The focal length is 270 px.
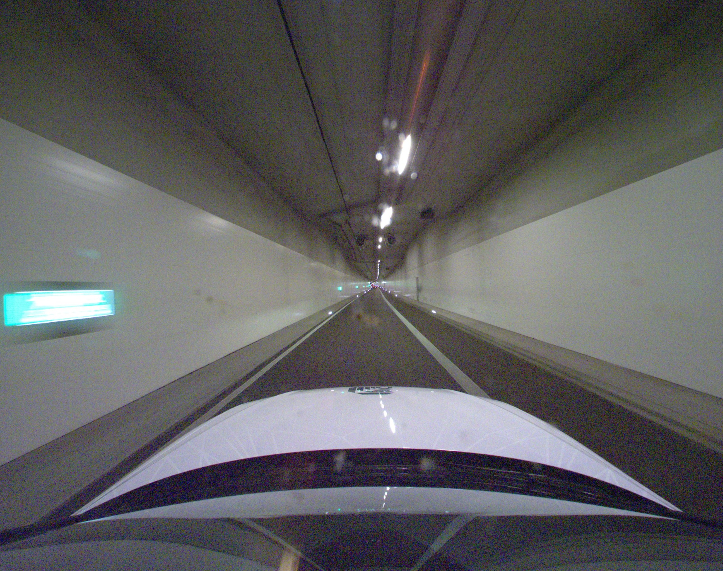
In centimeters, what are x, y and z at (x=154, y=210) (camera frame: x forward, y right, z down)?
(413, -323, -110)

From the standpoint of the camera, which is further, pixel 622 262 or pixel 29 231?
pixel 622 262

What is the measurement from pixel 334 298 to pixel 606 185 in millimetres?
19403

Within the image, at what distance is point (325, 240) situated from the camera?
66.4 feet

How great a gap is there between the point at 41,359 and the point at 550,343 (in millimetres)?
8254

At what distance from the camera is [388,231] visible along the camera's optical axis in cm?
2295

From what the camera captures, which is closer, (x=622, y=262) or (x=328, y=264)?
(x=622, y=262)

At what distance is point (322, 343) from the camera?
7387 mm

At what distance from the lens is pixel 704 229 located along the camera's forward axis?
345cm

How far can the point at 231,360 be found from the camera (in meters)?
5.89

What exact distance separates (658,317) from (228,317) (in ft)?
25.3

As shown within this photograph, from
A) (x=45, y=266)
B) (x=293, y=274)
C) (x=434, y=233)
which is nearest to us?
(x=45, y=266)

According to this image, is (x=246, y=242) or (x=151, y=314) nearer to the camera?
(x=151, y=314)

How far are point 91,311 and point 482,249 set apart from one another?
10.4 meters

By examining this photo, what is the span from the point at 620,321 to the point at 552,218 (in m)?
2.65

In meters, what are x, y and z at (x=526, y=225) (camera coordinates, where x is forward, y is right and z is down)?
(7.30, 4.31, -1.56)

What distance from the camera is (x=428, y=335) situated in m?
7.94

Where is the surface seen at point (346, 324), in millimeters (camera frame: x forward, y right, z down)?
(10971, -809, 1630)

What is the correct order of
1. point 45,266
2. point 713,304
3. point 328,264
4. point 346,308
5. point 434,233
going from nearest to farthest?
point 45,266 < point 713,304 < point 434,233 < point 346,308 < point 328,264

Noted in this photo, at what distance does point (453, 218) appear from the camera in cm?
1350

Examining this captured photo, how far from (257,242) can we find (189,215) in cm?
302

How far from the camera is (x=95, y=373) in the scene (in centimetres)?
308

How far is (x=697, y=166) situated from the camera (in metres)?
3.48
